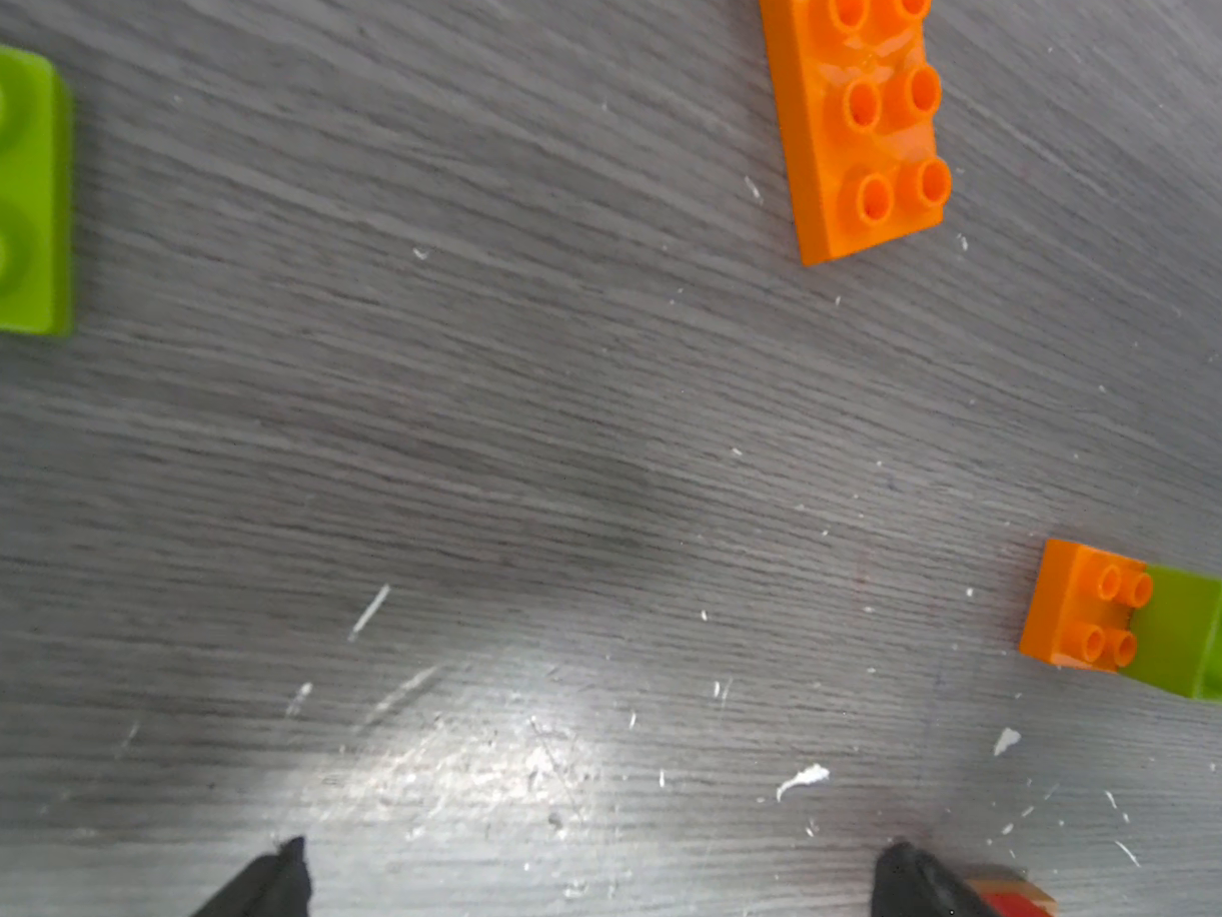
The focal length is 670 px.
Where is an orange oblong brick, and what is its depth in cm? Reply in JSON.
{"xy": [1093, 585], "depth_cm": 18.0}
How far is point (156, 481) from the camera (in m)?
0.10
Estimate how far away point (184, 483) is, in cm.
10.2
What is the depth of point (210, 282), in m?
0.10
